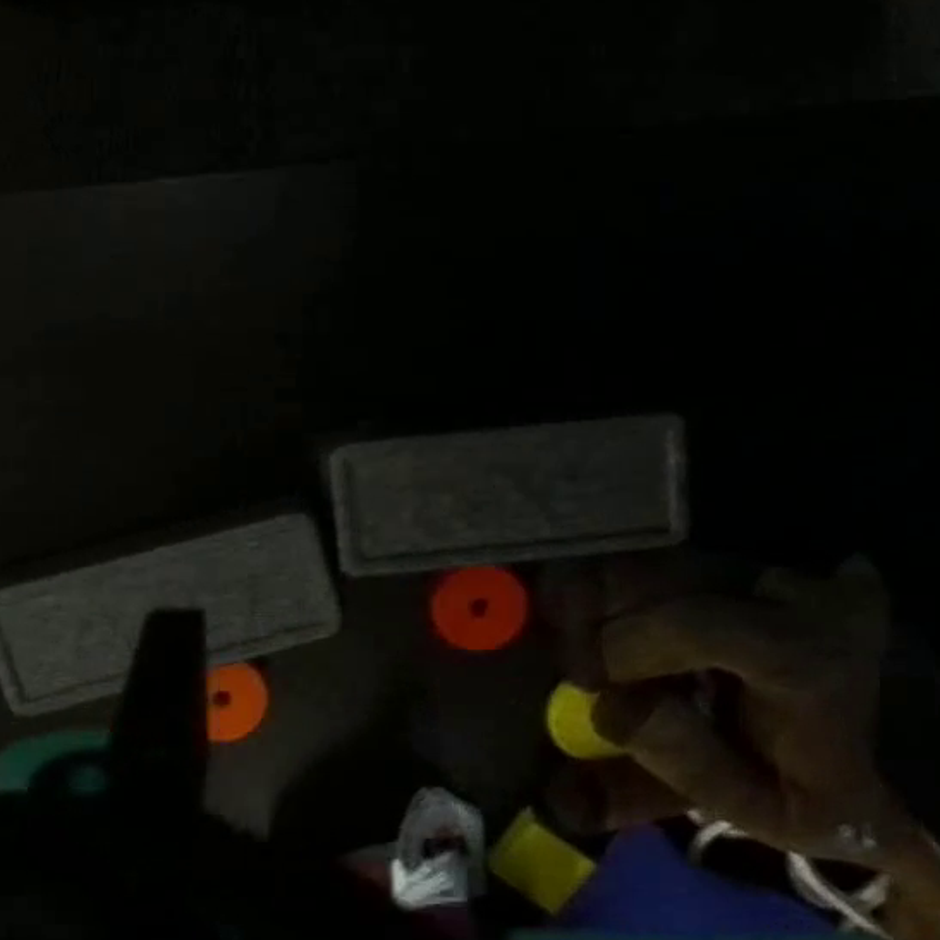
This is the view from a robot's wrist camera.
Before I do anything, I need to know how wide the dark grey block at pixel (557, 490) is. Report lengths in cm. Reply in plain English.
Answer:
Around 4.7 cm, I'd say.
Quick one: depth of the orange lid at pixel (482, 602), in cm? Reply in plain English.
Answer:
The orange lid at pixel (482, 602) sits about 47.5 cm away.
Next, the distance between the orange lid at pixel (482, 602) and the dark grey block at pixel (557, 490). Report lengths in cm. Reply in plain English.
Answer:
It's about 5.8 cm.
